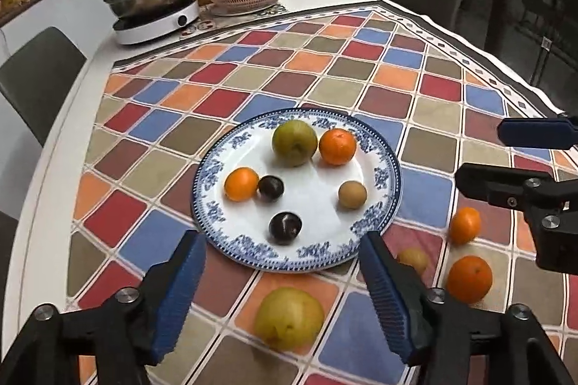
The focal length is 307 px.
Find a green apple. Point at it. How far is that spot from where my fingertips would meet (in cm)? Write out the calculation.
Where the fingertips would meet: pixel (281, 238), depth ≈ 13.1 cm
Green apple: pixel (294, 143), depth ≈ 31.0 cm
Forward = object depth − fingertip depth = 31.0 − 13.1 = 17.9 cm
Right of the fingertips ≈ 1.3 cm
Down from the fingertips ≈ -5.1 cm
Total distance = √(forward² + right² + down²) = √(17.9² + 1.3² + (-5.1)²) = 18.7 cm
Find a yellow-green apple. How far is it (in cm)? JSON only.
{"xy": [289, 318], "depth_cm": 18.0}
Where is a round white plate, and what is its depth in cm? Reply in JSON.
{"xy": [378, 176], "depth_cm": 29.9}
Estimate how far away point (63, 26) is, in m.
1.39
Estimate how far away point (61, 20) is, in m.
1.27
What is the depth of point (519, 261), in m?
0.21
